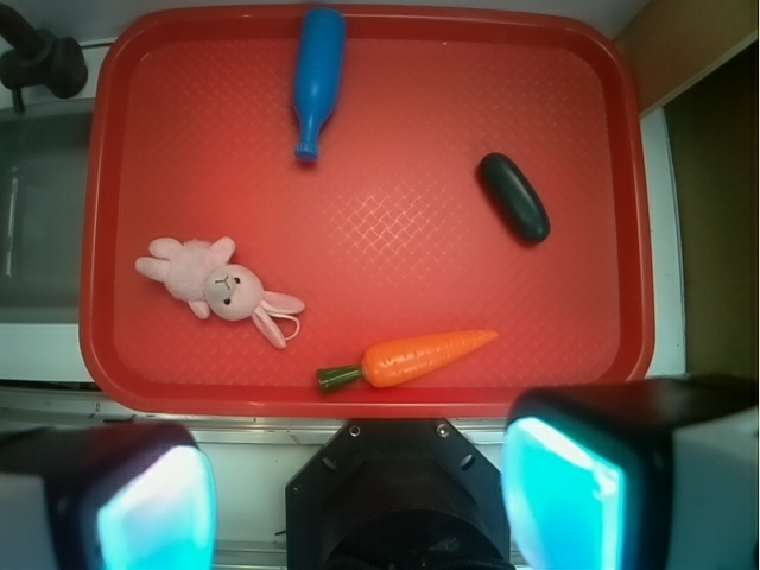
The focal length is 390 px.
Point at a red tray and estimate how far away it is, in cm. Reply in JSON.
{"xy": [618, 177], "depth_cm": 29.0}
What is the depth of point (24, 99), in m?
0.309
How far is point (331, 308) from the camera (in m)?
0.284
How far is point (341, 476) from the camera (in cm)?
25.6
